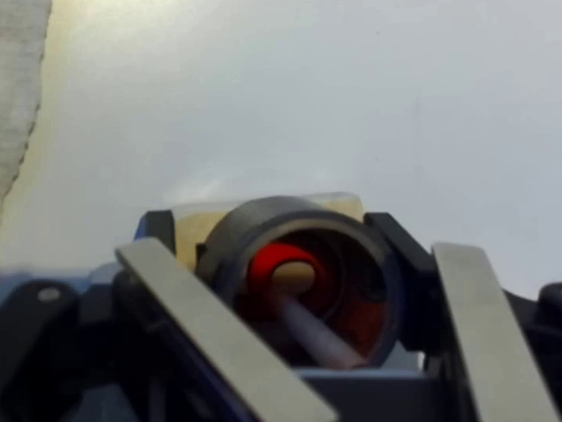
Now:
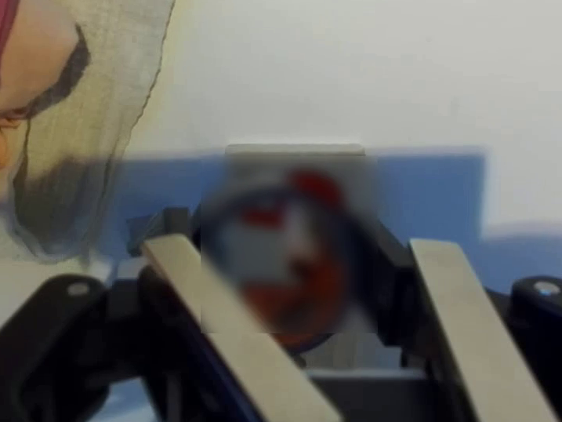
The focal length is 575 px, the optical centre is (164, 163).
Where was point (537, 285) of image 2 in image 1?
on the gripper
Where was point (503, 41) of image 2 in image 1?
[455, 28]
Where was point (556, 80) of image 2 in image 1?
[516, 66]
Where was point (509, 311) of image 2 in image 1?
on the gripper
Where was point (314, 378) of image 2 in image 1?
on the gripper
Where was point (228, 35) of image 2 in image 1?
[131, 48]
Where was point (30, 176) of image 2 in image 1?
out of view
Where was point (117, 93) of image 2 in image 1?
out of view
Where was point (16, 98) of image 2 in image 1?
out of view
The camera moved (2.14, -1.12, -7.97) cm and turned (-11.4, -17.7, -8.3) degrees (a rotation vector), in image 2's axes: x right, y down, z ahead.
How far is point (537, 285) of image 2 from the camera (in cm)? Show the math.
Match in image 1: it moves with the camera, so can't triangulate
Estimated depth ≈ 12.1 cm
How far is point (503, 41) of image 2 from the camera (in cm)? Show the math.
Match in image 1: (455, 28)
Lens distortion: small
With the camera's turn undone = (455, 28) rotated by (11.4, 17.7, 8.3) degrees = (802, -81)
Parallax in x = 802 - 503 = 299 px
Pixels from centre = 802 - 164 = 638 px
Depth = (focal length * move right - pixels from centre * move ahead) / parallax = (575 * 2.14 - 638 * (-7.97)) / 299 = (1230.5 - (-5084.86)) / 299 = 6315.36 / 299 = 21.1 cm
